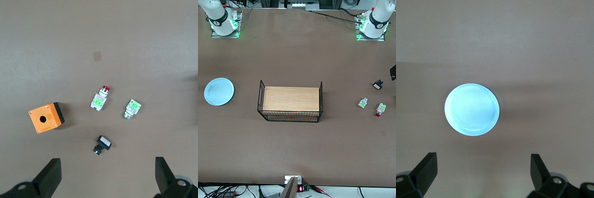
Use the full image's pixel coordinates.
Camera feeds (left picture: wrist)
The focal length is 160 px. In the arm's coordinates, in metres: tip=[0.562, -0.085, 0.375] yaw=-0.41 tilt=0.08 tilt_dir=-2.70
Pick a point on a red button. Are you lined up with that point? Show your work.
Red button: pixel (99, 98)
Going straight down, the gripper lands at: (122, 102)
Error right in the image ≈ -0.072 m
Error up in the image ≈ 0.020 m
Image right, in the arm's axes = (cos(yaw), sin(yaw)) = (cos(-0.41), sin(-0.41)) = (0.917, -0.399)
Image up, in the arm's axes = (-sin(yaw), cos(yaw)) = (0.399, 0.917)
Move = error right × image right + error up × image up = -0.072 × (0.917, -0.399) + 0.020 × (0.399, 0.917) = (-0.058, 0.047) m
New position = tip + move = (0.562, -0.085) + (-0.058, 0.047) = (0.504, -0.038) m
Distance to move = √((-0.058)² + 0.047²) = 0.075 m
Lined up (within 0.02 m)? 0.075 ≥ 0.02, so no
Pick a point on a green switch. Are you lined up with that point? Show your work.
Green switch: pixel (132, 109)
Going straight down, the gripper lands at: (122, 102)
Error right in the image ≈ 0.034 m
Error up in the image ≈ -0.018 m
Image right, in the arm's axes = (cos(yaw), sin(yaw)) = (cos(-0.41), sin(-0.41)) = (0.917, -0.399)
Image up, in the arm's axes = (-sin(yaw), cos(yaw)) = (0.399, 0.917)
Move = error right × image right + error up × image up = 0.034 × (0.917, -0.399) + (-0.018) × (0.399, 0.917) = (0.024, -0.030) m
New position = tip + move = (0.562, -0.085) + (0.024, -0.030) = (0.586, -0.115) m
Distance to move = √(0.024² + (-0.030)²) = 0.038 m
Lined up (within 0.02 m)? 0.038 ≥ 0.02, so no
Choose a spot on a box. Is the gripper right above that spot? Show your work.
Box: pixel (46, 117)
Going straight down, the gripper lands at: (122, 102)
Error right in the image ≈ -0.235 m
Error up in the image ≈ -0.034 m
Image right, in the arm's axes = (cos(yaw), sin(yaw)) = (cos(-0.41), sin(-0.41)) = (0.917, -0.399)
Image up, in the arm's axes = (-sin(yaw), cos(yaw)) = (0.399, 0.917)
Move = error right × image right + error up × image up = -0.235 × (0.917, -0.399) + (-0.034) × (0.399, 0.917) = (-0.229, 0.063) m
New position = tip + move = (0.562, -0.085) + (-0.229, 0.063) = (0.333, -0.022) m
Distance to move = √((-0.229)² + 0.063²) = 0.238 m
Lined up (within 0.02 m)? 0.238 ≥ 0.02, so no
